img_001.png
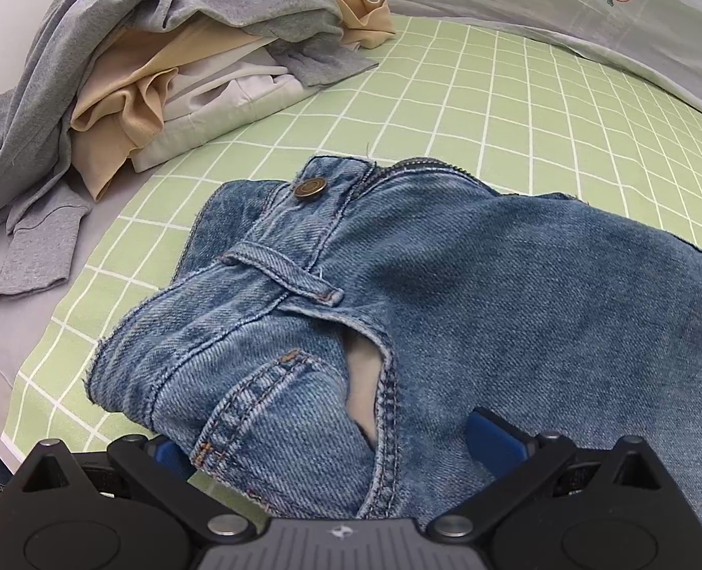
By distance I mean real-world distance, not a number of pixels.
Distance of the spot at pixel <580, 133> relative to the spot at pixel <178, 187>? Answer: 33.5 cm
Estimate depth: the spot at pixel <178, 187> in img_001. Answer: 26.4 cm
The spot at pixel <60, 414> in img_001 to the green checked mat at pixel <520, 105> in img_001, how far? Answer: 42.3 cm
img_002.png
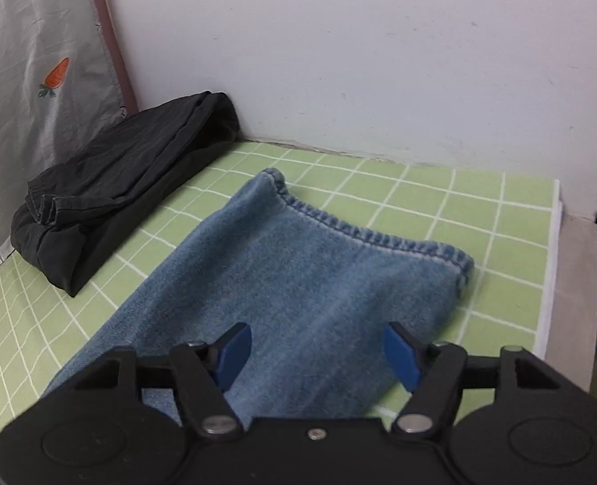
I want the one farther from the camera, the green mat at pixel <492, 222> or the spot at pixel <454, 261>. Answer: the green mat at pixel <492, 222>
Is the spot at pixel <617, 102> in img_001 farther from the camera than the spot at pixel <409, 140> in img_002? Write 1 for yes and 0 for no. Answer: 1
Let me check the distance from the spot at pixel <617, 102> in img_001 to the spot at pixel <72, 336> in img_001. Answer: 54.7 cm
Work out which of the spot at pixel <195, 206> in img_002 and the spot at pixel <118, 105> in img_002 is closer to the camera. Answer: the spot at pixel <195, 206> in img_002
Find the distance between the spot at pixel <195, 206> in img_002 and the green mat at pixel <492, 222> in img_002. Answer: 26.6 cm
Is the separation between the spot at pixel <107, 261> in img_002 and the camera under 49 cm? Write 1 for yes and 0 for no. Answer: 1
